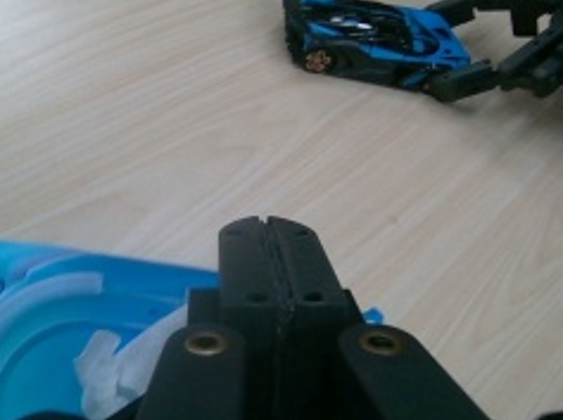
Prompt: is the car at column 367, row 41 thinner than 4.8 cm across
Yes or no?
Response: no

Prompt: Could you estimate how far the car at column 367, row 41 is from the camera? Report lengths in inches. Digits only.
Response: 13.8

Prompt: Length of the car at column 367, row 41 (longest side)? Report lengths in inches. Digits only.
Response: 5.0

